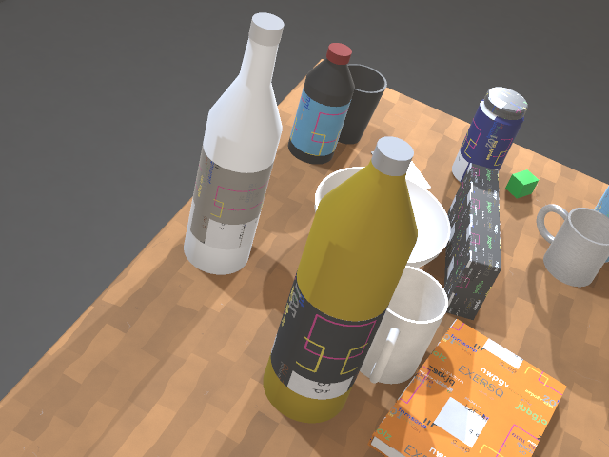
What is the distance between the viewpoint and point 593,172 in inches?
120.17

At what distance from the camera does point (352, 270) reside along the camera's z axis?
69.2 centimetres

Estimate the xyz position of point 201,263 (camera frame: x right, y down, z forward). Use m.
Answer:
(-0.115, 0.039, 0.945)

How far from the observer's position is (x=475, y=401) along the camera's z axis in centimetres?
87.9

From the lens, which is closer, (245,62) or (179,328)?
(245,62)

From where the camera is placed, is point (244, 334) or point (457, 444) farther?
point (244, 334)

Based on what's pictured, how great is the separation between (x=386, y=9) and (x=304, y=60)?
25.72 inches

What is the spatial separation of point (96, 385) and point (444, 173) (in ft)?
1.961

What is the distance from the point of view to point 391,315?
831 mm

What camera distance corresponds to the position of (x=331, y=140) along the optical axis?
112.2 cm

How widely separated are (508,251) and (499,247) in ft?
0.479

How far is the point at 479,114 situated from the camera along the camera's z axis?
1123 mm

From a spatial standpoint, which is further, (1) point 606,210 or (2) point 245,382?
(1) point 606,210

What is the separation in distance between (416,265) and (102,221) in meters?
1.494

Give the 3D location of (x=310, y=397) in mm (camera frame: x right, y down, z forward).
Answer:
(6, 161, 806)

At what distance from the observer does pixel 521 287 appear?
1056 mm

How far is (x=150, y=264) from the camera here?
37.02 inches
